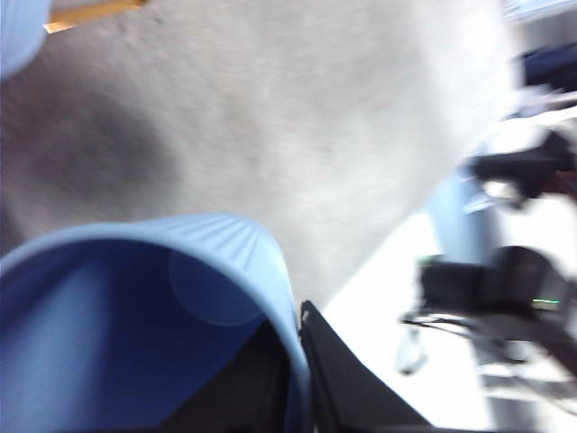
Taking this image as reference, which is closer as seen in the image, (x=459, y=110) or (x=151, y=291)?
(x=151, y=291)

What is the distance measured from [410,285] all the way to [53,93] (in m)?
0.393

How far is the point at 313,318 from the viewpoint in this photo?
10.7cm

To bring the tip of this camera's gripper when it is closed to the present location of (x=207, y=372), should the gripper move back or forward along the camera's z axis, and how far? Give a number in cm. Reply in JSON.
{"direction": "forward", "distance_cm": 3.3}

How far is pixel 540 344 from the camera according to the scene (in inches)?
15.81

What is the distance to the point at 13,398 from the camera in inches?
3.86

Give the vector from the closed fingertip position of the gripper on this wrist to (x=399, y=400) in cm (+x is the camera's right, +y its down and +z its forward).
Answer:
(1.8, 0.3, -5.0)

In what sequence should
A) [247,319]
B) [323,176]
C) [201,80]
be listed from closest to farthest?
[247,319] → [201,80] → [323,176]

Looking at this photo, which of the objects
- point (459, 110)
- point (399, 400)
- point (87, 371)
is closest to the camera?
point (399, 400)

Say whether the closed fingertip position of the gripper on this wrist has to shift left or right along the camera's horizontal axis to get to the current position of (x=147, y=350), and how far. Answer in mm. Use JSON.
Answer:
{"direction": "left", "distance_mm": 54}

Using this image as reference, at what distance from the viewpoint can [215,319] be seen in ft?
0.591

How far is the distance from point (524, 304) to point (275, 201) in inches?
10.47

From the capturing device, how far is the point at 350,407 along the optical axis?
71 mm

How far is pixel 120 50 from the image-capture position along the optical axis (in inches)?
9.26

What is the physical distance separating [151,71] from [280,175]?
0.400ft

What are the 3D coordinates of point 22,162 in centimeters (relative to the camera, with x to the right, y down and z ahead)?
(-13.4, -2.7, 20.3)

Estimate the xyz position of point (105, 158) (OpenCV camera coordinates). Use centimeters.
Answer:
(-10.7, -3.3, 23.1)

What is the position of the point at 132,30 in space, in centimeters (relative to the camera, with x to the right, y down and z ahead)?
(-9.5, -10.9, 24.0)

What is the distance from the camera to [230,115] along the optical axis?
291mm

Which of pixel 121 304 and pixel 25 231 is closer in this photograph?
pixel 121 304

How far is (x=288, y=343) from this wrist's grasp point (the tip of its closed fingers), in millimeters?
40

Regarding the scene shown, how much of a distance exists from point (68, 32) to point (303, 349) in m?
0.214

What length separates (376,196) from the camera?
42.4cm

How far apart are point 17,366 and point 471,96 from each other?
617 mm

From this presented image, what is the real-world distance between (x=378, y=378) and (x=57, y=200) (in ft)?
0.649

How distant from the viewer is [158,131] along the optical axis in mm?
253

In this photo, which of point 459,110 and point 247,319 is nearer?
point 247,319
